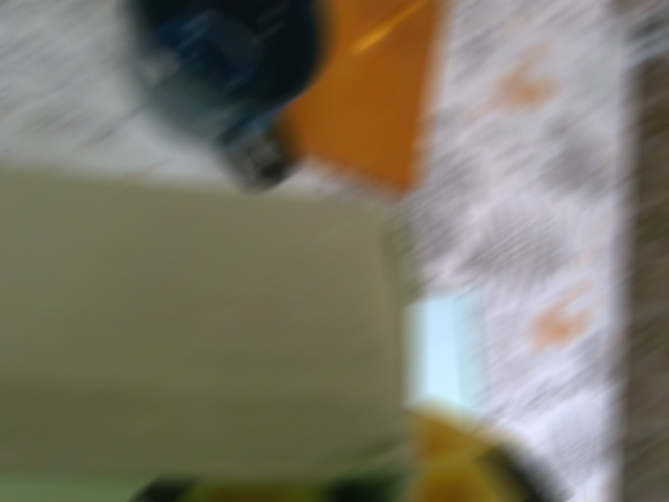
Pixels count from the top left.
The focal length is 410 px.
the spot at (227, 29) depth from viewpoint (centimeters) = 25
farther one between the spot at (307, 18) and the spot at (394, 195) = spot at (394, 195)
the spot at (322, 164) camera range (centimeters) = 28
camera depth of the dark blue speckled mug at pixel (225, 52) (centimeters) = 25
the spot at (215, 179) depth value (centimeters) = 26
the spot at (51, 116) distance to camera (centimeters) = 22
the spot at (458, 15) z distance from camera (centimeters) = 36
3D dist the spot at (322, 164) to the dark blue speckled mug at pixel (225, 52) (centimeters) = 9
